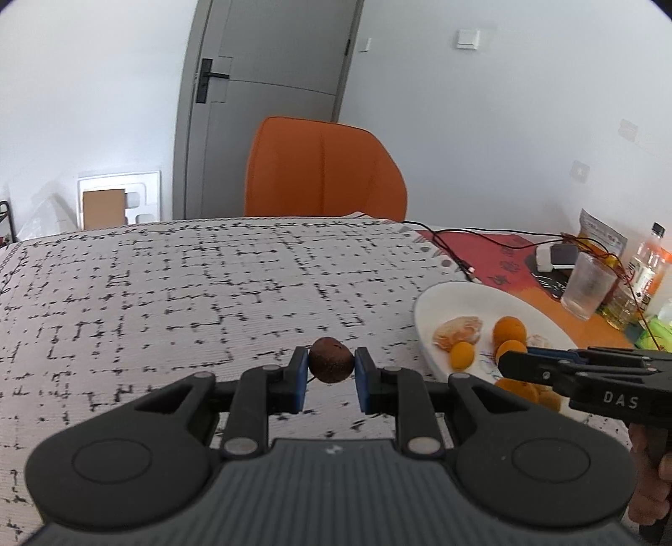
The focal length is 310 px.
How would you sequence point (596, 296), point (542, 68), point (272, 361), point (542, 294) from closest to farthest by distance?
point (272, 361) → point (596, 296) → point (542, 294) → point (542, 68)

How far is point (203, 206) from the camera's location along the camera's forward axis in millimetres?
1528

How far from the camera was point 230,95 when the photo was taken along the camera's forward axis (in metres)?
1.290

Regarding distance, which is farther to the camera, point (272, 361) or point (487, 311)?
point (487, 311)

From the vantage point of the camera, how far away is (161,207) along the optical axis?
1416 millimetres

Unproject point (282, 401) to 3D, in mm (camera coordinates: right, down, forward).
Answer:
(-16, 38, 93)

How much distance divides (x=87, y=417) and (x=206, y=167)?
1.531 meters

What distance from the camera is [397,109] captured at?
3.967 ft

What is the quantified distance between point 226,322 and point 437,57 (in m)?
1.256

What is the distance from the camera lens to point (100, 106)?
0.997 m

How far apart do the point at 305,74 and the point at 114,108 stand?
3.276 feet

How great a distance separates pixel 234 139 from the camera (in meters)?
1.427

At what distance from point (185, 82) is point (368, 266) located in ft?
4.601

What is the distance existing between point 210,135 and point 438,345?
1.513m

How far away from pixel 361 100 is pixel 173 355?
157.3cm

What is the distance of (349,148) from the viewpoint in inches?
31.29

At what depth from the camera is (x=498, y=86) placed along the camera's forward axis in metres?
0.768

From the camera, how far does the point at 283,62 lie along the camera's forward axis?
1.307 metres

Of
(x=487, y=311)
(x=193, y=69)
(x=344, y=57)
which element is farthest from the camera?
(x=344, y=57)

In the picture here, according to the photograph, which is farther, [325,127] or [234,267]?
[325,127]

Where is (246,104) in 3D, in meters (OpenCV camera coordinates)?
(-0.439, -0.886, 1.351)

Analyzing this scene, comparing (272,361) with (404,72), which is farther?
(404,72)

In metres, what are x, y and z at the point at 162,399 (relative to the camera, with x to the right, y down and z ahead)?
(-0.050, 0.034, 0.076)
